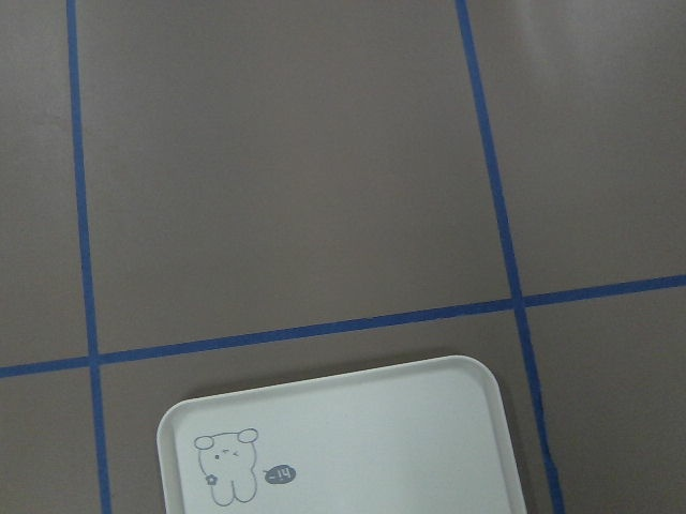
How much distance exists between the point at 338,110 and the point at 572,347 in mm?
306

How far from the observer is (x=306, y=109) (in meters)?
0.487

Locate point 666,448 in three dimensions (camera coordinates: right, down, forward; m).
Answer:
(0.272, 0.159, 0.418)

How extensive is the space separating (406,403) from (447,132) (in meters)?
0.252

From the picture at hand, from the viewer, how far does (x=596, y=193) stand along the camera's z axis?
1.475 ft

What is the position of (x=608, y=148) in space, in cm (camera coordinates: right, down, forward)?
(24.1, -10.2, 45.3)

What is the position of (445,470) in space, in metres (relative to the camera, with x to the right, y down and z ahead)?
(0.088, 0.182, 0.429)

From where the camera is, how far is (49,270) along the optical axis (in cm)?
49.3

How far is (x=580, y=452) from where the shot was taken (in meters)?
0.424

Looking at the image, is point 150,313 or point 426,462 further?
point 150,313

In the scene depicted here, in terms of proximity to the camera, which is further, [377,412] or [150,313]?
[150,313]

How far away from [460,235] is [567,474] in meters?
0.225

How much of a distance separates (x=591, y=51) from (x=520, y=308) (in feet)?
0.824

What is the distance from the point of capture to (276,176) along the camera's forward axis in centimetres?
48.2

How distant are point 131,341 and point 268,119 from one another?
0.826 ft

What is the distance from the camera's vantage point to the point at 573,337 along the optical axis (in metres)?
0.436

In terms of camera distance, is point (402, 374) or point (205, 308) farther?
point (205, 308)

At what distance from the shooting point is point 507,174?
1.507ft

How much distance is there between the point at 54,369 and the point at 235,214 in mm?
231

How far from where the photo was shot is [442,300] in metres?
0.451

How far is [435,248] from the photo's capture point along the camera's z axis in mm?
458
